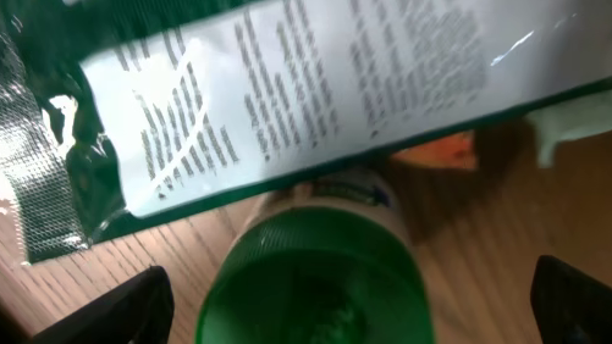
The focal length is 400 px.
Prompt: in gripper-cam coordinates, is the packet seen at [192, 68] an up move or a down move?
Response: up

Prompt: What is the separation between the fingertips and the green-lidded jar? Answer in mm. Roughly is fine. Digits only.
Response: 7

Prompt: Left/right offset of the packet seen at [192, 68] with respect to the end effector? Answer in mm. Roughly is fine.
Response: 43 to the left

Prompt: How much more must the gripper move forward for its fingers to be level with the packet seen at [192, 68]? Answer in mm. Roughly is fine. Digits only.
Response: 41

